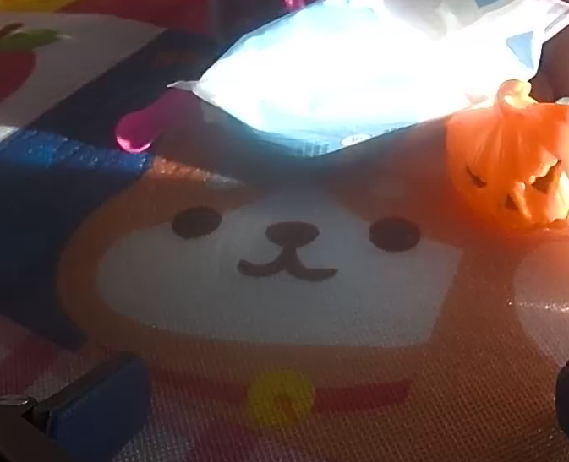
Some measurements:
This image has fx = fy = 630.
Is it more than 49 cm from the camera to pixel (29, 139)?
no
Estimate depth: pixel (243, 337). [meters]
0.172 m
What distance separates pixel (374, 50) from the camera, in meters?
0.177 m
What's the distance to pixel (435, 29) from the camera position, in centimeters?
18.0 cm
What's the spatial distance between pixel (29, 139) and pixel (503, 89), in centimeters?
19.0 cm
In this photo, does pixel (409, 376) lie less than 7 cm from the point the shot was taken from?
no
